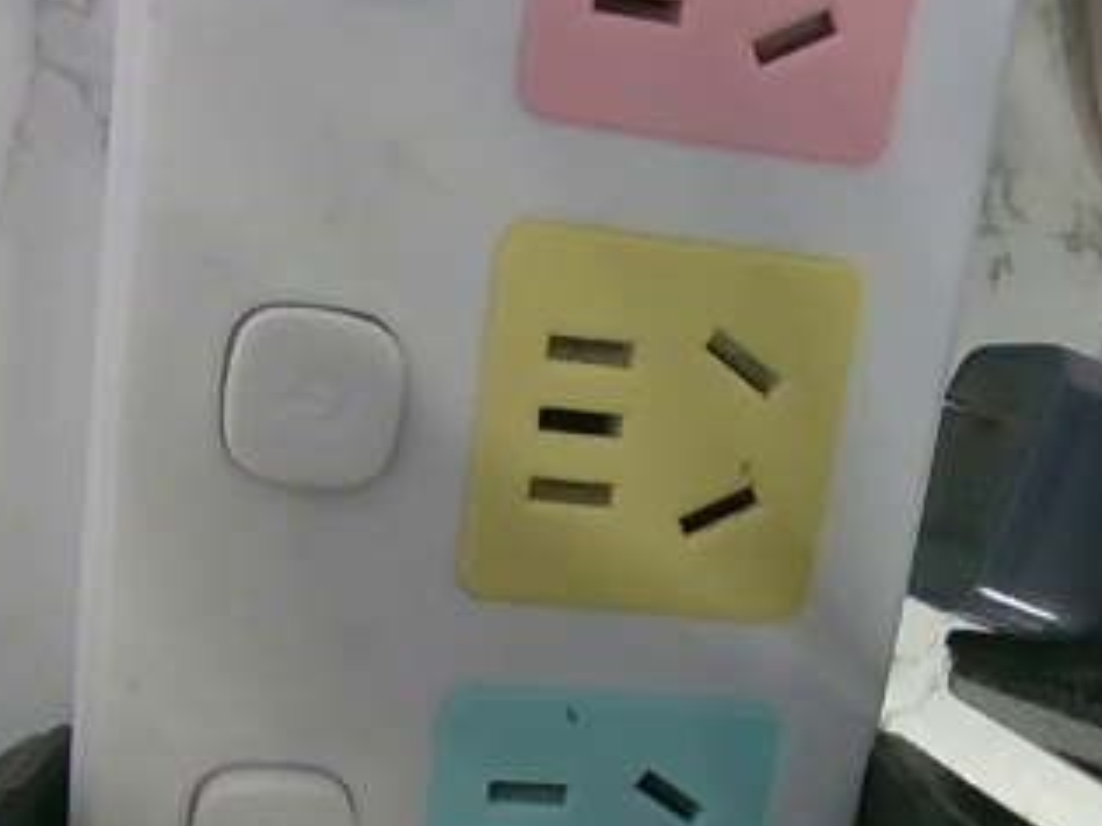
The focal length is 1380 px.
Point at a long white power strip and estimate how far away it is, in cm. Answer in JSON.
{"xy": [561, 82], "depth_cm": 11.5}
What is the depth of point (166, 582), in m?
0.119
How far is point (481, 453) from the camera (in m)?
0.121
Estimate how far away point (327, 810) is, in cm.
12.6
